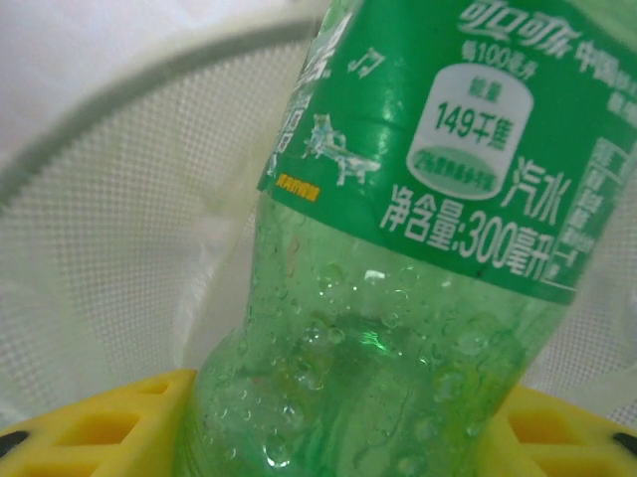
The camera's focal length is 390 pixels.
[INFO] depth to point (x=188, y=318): 21 cm
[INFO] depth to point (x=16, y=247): 11 cm
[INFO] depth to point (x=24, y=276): 11 cm
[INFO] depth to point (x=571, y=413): 7 cm
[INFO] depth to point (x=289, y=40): 16 cm
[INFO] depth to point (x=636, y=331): 17 cm
